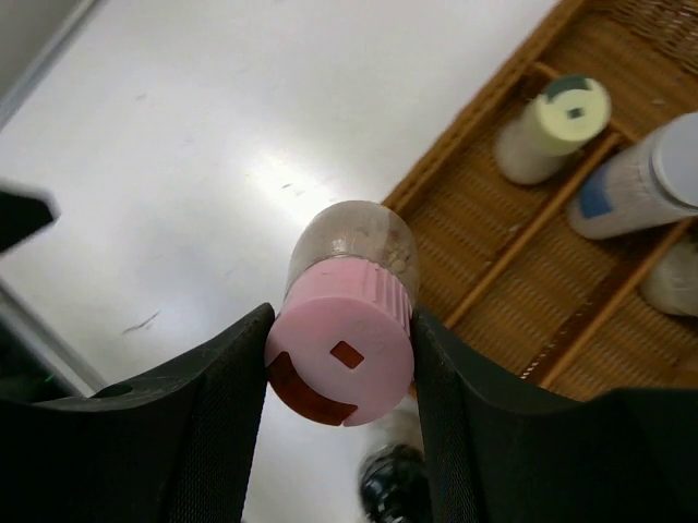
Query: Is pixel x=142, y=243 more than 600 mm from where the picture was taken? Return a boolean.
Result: False
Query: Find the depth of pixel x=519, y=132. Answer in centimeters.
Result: Approximately 35.4 cm.
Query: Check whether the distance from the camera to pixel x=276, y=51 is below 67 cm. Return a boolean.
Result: True
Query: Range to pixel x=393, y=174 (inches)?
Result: Its depth is about 16.3 in.
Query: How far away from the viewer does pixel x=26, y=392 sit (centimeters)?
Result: The camera is 40.1 cm from pixel x=26, y=392.
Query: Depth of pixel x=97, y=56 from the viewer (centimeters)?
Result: Its depth is about 45.7 cm.
